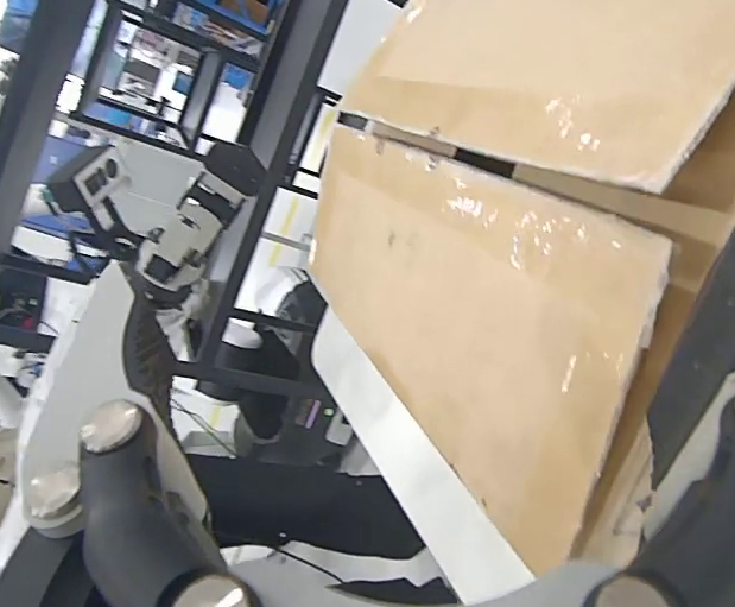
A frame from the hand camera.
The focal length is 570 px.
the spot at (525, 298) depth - 22 cm
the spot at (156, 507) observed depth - 8 cm
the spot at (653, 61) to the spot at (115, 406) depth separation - 8 cm
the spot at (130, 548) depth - 8 cm
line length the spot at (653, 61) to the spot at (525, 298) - 10 cm
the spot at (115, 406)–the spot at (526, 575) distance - 40 cm
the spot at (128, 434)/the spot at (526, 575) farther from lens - the spot at (526, 575)
